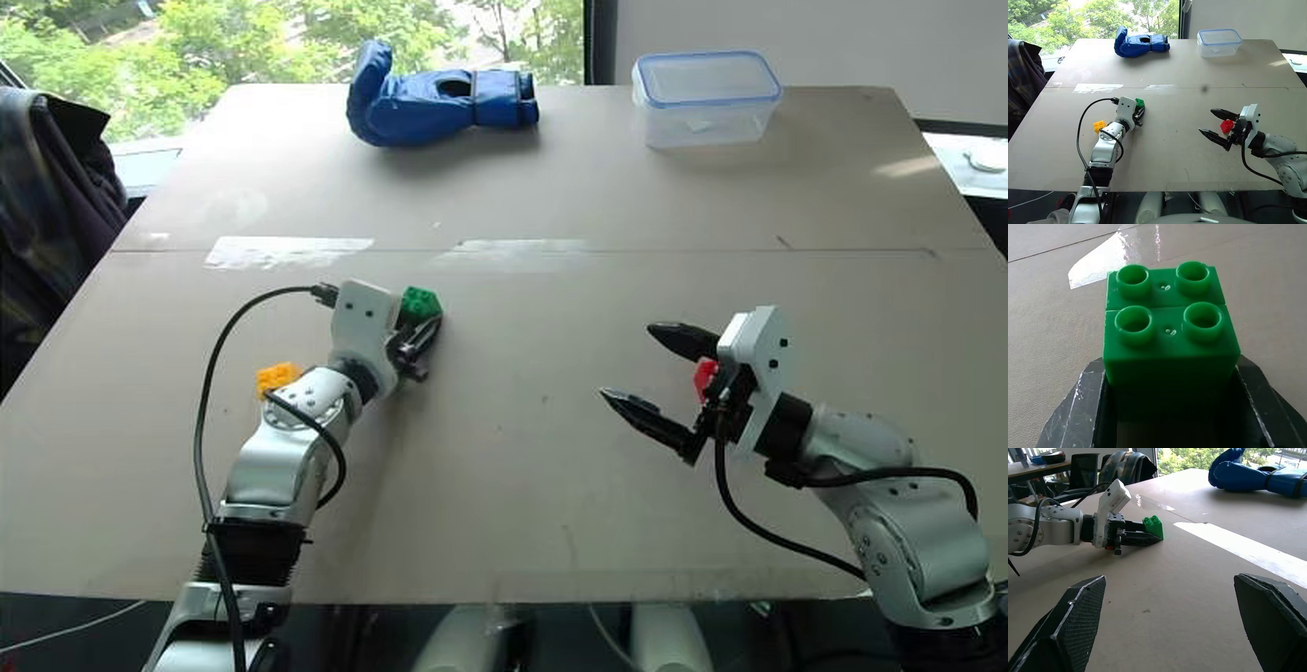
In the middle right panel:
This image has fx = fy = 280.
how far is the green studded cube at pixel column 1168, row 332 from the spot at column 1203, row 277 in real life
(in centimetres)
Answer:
2.3 cm
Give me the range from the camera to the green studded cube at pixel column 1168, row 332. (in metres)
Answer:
0.073 m
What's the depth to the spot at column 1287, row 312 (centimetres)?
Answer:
12.2 cm
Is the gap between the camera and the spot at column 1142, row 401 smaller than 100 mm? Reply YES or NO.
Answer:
YES
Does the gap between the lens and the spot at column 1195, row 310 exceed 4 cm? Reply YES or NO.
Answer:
YES
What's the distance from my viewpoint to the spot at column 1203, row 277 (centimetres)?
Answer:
8.5 cm
